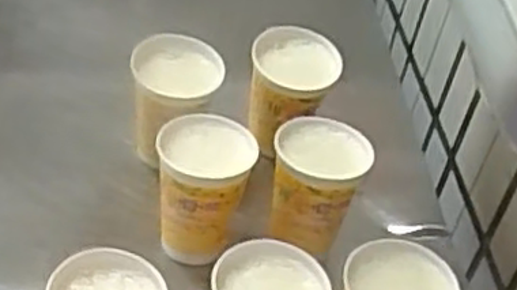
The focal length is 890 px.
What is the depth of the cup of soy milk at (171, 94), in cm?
77.5
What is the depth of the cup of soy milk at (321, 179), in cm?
71.8
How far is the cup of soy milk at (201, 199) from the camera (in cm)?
71.1
